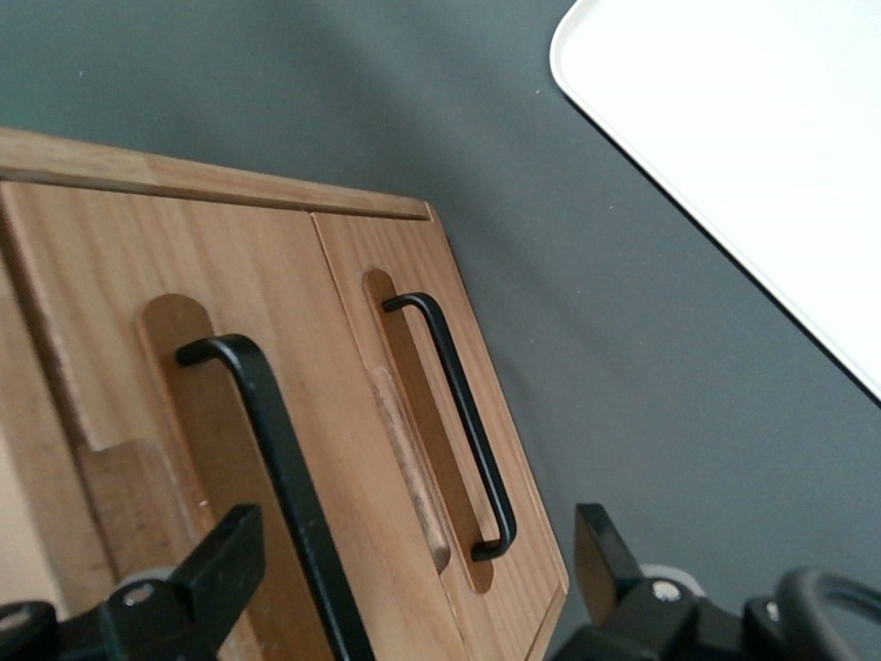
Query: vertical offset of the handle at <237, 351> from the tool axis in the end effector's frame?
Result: You'd move 43mm up.
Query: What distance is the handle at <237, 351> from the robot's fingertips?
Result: 79mm, roughly.
